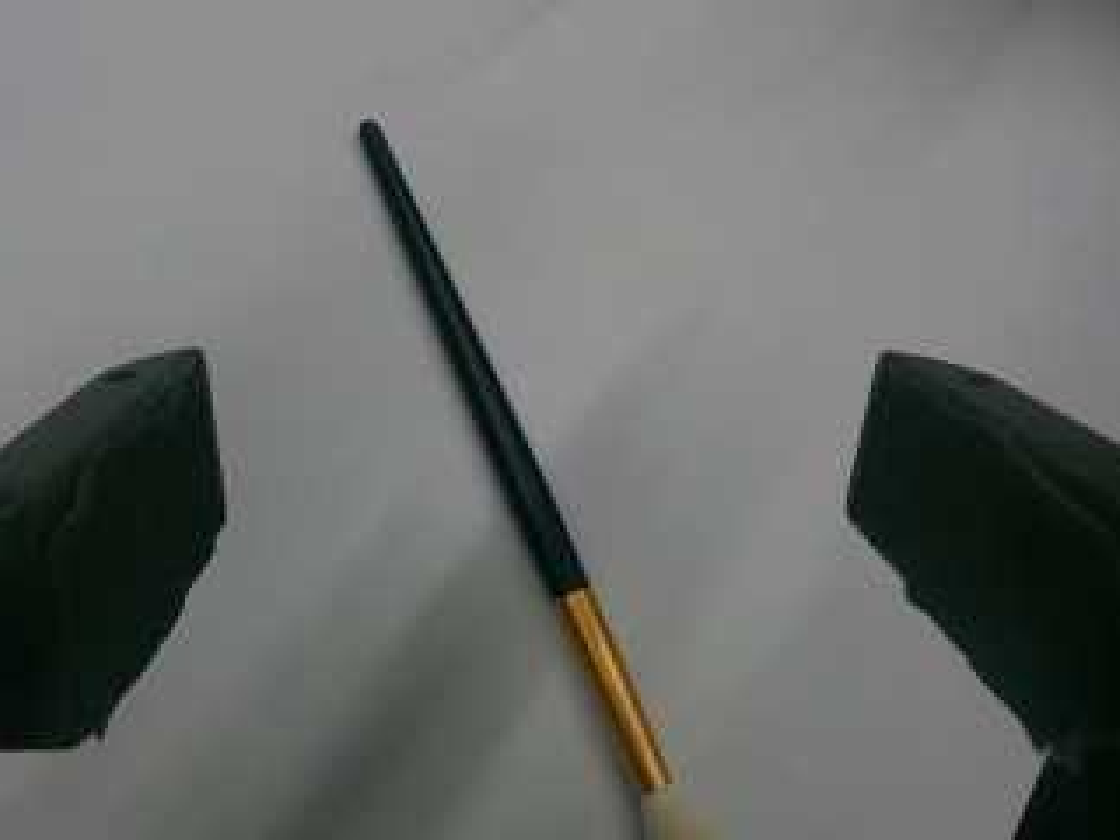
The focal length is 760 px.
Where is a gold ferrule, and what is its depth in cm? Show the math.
Pixel: (586, 628)
Edge pixels: (572, 593), (654, 790)
Span in the image = √((654 − 572)² + (790 − 593)²) = 213 px
Actual span ≈ 3.6 cm
Distance from the camera = focal length × actual span ÷ span in the image = 760 × 3.6 ÷ 213 = 12.8 cm
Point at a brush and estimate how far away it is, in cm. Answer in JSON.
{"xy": [642, 761], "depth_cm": 13.2}
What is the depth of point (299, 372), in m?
0.149
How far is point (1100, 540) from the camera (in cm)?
6.4
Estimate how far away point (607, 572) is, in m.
0.147
